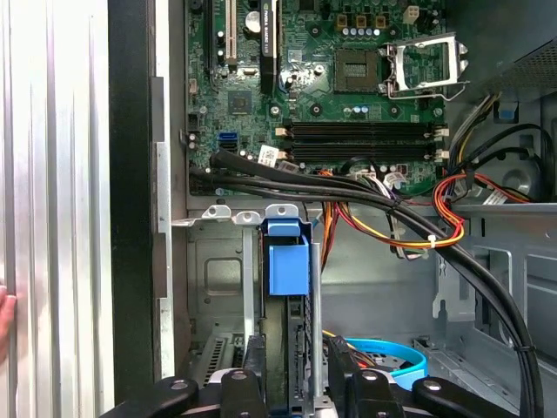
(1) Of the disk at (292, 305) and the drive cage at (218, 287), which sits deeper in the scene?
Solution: drive cage
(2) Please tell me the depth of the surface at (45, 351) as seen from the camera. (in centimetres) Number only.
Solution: 33.0
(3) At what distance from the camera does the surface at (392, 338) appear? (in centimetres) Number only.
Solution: 34.8
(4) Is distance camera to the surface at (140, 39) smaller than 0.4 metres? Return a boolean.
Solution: True
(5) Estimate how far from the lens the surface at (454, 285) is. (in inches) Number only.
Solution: 11.4
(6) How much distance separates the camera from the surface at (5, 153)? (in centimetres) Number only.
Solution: 32.4
